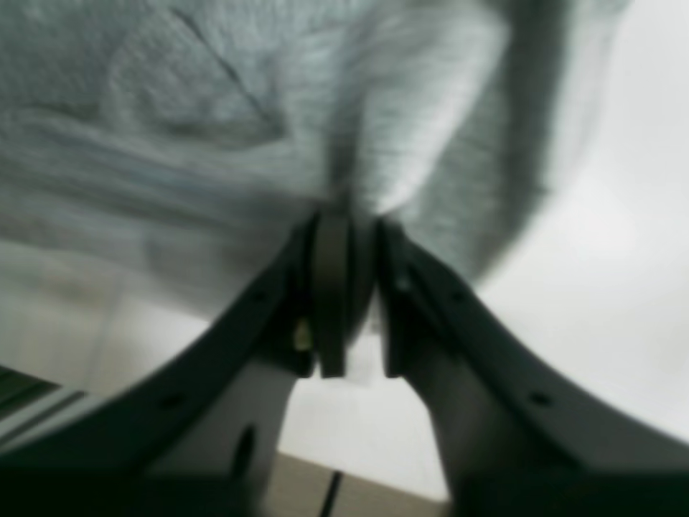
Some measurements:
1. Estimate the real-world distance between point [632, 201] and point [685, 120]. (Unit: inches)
Approx. 1.3 inches
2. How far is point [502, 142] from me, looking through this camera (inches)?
Approx. 5.4 inches
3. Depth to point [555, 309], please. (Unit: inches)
Approx. 6.4 inches
